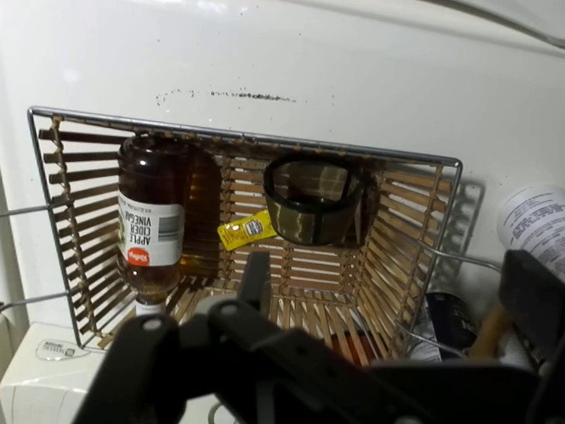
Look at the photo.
Depth estimate for the vinegar bottle @ [151, 229], please. Report lengths in centimetres. Roughly is fine. Digits only. -> 42
what is distance of the basket @ [315, 265] to the camera
Report lengths in centimetres. Roughly is fine. Digits only. -> 50
I'd like the distance from the camera to pixel [69, 212]. Report lengths in centimetres. Roughly is fine. Digits only. -> 43
Depth comparison between pixel [97, 271] and pixel [256, 52]: which is farther? -> pixel [97, 271]
What's the depth of pixel [93, 371] in this frame (centimetres)? Roughly is fine. Digits only. -> 55
Checking: how far is pixel [30, 297] from my camera right now (centimetres)? Roughly is fine. Digits only. -> 55
Measure the basket @ [315, 265] to pixel [18, 340], straight line. Report lengths in centimetres. Roughly is fine. Digits only. -> 40
What's the 3D distance the vinegar bottle @ [151, 229] to pixel [30, 297] (centimetres)? Roughly is fine. Digits only. -> 25
